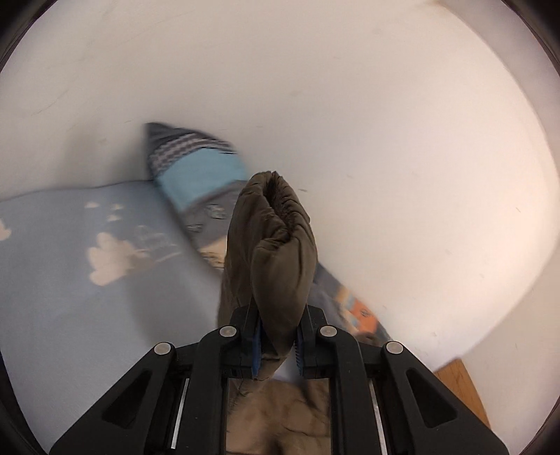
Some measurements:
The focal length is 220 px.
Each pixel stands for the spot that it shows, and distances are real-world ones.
Please determine how far apart pixel (255,329) and pixel (331,260) are. Answer: 978 millimeters.
Who is nearer to the camera, pixel (249,153) or pixel (255,329)? Answer: Pixel (255,329).
What's the z-distance of pixel (387,193) from the camera? Answer: 894 millimeters.
Tell me if pixel (415,90) is nearer to the camera than 2000 millimeters. Answer: Yes.
Calculate the distance from pixel (387,193) to pixel (383,288). Answer: 485 millimeters.
Along the viewing direction, how far away is pixel (331,260)? Answer: 1018 millimeters.
How far off is pixel (379,309) from whoever took this picture? Answer: 1027 millimeters.
Can you tell if pixel (383,288) is more than 600 millimeters away from the camera? Answer: Yes.
